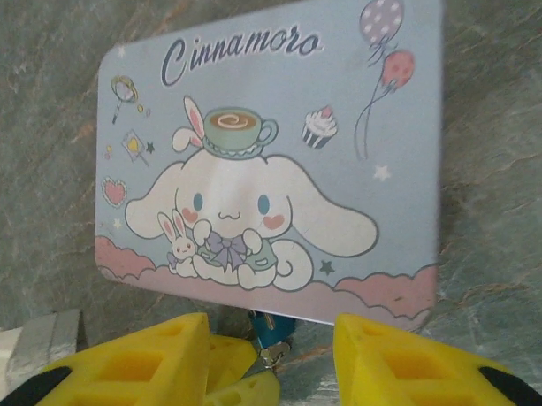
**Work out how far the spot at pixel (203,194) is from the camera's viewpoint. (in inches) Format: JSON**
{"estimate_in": 6.3}

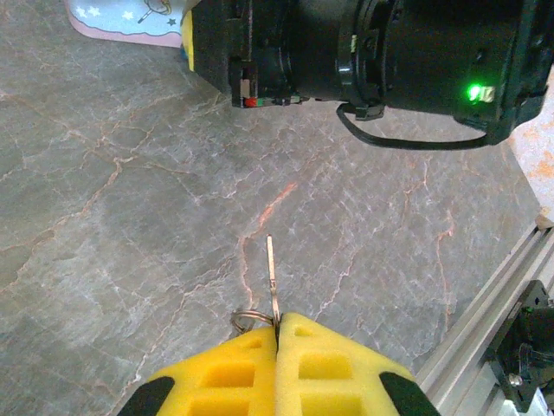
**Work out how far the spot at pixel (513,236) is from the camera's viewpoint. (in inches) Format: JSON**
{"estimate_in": 19.5}

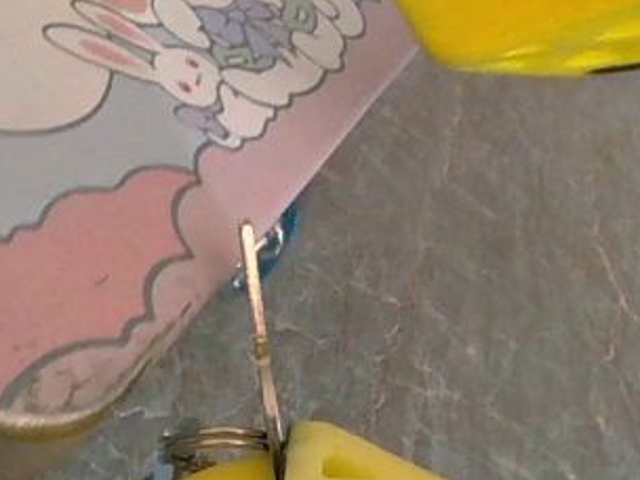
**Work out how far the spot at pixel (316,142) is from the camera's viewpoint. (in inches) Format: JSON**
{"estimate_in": 5.1}

